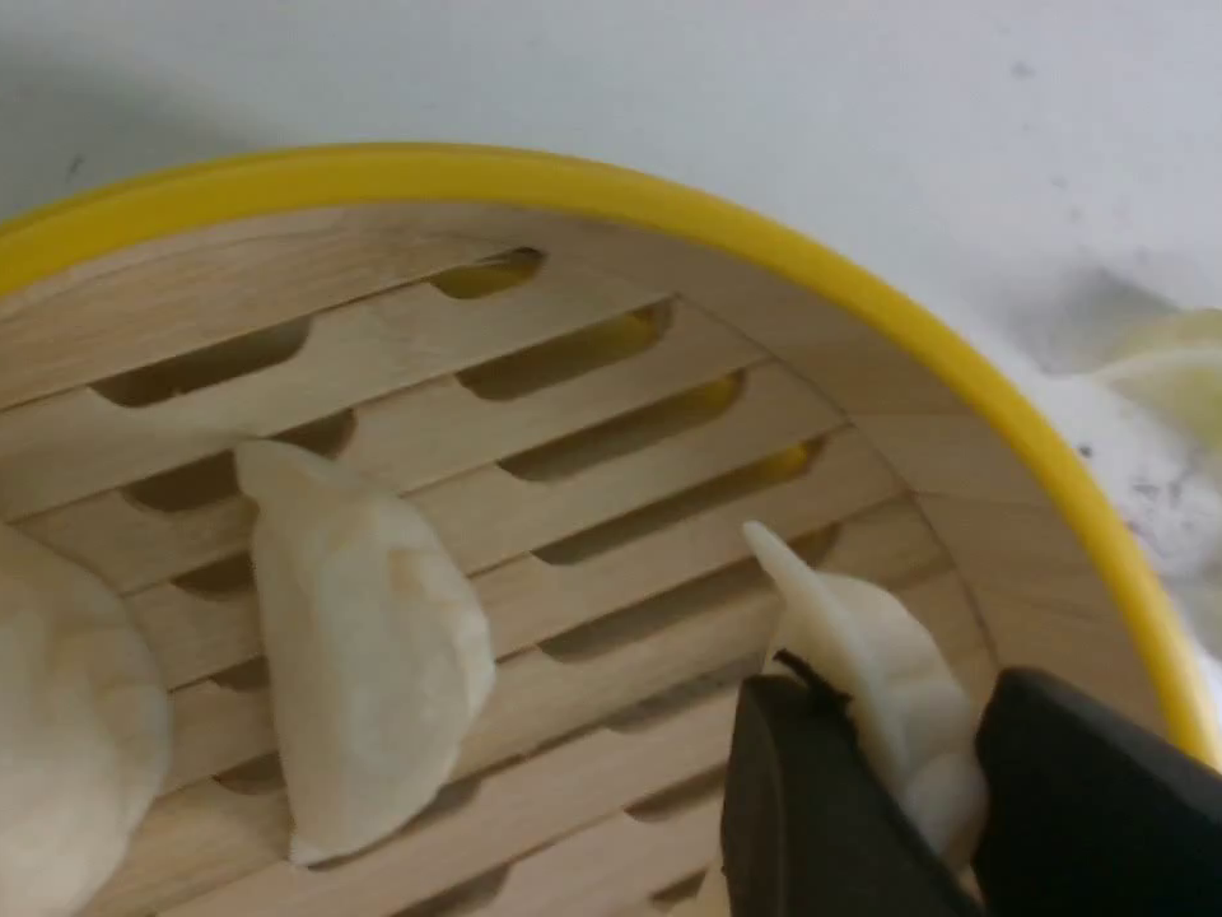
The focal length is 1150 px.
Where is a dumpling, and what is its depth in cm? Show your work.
Location: (374, 632)
Opposite edges: (352, 473), (401, 825)
Span in pixels = √((401 - 352)² + (825 - 473)²) = 355 px
Real span ≈ 4.6 cm
Distance = focal length · real span / span in pixels = 1150 · 4.6 / 355 = 14.9 cm
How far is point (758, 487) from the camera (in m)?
0.181
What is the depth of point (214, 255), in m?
0.154
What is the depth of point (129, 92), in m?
0.183
